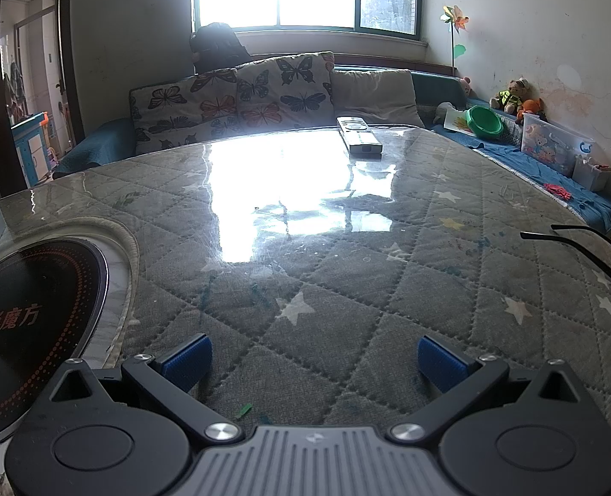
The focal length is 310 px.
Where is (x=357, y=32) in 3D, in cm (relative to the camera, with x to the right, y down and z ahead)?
(45.4, -197.1, 237.3)

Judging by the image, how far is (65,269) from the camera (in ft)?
0.724

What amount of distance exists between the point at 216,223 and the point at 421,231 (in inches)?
6.69

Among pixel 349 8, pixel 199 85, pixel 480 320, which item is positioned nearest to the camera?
pixel 480 320

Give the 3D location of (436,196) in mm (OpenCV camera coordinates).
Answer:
(132, -53, 299)

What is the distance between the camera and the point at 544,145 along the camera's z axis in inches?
53.87

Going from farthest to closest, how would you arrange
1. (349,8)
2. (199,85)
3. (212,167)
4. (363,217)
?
1. (349,8)
2. (199,85)
3. (212,167)
4. (363,217)

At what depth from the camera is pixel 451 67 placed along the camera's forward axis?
224.4 centimetres

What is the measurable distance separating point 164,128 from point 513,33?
2337 millimetres

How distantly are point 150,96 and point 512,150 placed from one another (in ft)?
6.885

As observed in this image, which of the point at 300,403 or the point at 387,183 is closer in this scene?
the point at 300,403

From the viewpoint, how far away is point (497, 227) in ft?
0.826

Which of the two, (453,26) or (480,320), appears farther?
(453,26)

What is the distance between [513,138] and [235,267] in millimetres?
2165

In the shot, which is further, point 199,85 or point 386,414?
point 199,85

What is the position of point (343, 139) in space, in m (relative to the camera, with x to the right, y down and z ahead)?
(0.054, -0.157, 0.438)

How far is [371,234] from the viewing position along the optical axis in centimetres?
24.2

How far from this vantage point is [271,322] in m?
0.171

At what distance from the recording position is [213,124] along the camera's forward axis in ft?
4.961

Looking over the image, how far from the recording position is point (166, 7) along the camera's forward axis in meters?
1.302

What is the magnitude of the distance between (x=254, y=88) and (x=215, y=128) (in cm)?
30.6

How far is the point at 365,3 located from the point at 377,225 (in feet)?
10.101

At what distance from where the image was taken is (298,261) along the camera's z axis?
217mm
